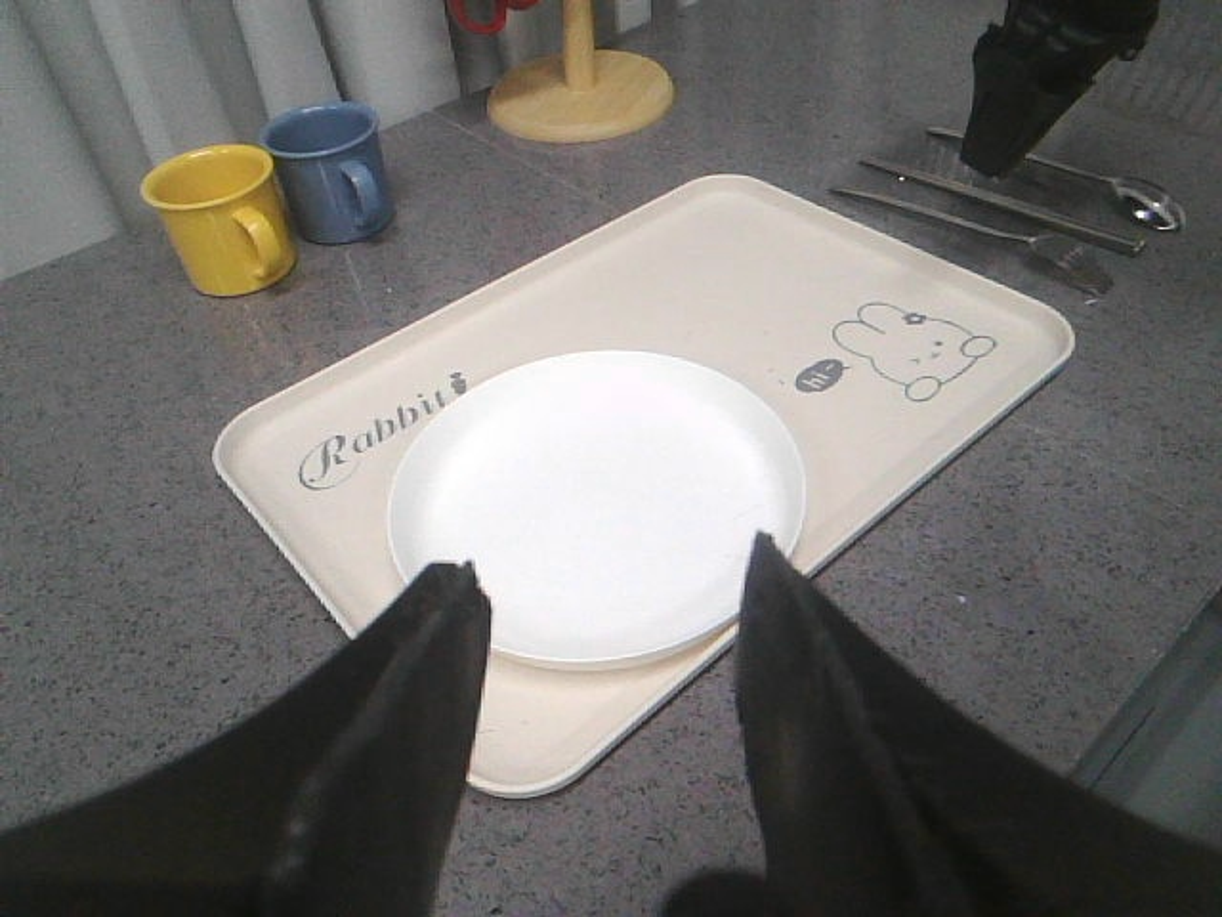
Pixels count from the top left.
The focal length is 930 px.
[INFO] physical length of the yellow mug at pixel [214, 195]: 9 centimeters
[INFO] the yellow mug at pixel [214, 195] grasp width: 6 centimeters
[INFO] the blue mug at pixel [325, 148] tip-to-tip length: 9 centimeters
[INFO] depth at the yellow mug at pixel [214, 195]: 58 centimeters
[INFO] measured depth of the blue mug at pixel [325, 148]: 62 centimeters
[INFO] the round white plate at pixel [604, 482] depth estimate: 43 centimeters
